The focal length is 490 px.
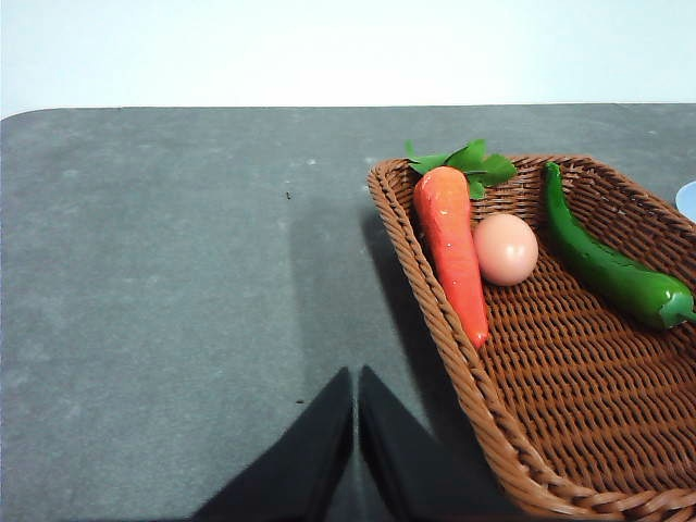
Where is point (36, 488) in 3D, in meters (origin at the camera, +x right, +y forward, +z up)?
(-0.141, 0.218, -0.101)

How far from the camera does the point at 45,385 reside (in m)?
0.267

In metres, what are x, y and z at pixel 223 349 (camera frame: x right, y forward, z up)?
(-0.079, 0.294, -0.052)

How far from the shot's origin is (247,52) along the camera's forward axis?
2.122ft

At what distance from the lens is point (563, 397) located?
262 millimetres

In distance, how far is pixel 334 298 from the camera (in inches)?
13.31

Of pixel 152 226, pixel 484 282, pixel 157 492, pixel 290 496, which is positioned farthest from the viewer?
pixel 152 226

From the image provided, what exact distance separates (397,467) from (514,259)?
10.20 inches

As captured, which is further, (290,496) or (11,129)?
(11,129)

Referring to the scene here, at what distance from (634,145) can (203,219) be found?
20.56 inches

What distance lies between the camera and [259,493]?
7.2 cm

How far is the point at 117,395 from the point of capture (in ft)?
0.863

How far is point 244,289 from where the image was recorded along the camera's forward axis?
343mm

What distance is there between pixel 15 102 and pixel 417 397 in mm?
659

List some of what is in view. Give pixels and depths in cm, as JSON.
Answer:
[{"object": "basket", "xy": [567, 359], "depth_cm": 28.5}, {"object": "pale egg", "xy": [505, 248], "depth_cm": 31.8}, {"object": "green pepper", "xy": [609, 266], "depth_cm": 31.9}, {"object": "carrot", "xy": [452, 250], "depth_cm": 31.2}]

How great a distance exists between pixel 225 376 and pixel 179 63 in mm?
510

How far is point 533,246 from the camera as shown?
326 mm

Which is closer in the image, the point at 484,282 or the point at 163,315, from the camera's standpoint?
the point at 163,315
